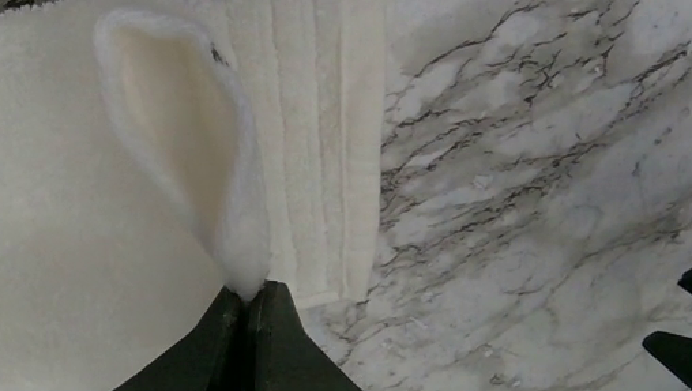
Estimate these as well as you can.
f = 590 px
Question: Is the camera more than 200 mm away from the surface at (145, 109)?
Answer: no

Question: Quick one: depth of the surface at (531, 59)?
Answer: That's 27.2 cm.

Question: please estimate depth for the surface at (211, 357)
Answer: That's 9.0 cm.

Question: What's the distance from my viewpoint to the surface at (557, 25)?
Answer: I'd say 26.9 cm.

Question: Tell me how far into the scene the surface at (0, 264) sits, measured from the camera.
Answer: It's roughly 20.0 cm from the lens.

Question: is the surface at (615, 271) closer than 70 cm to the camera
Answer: yes

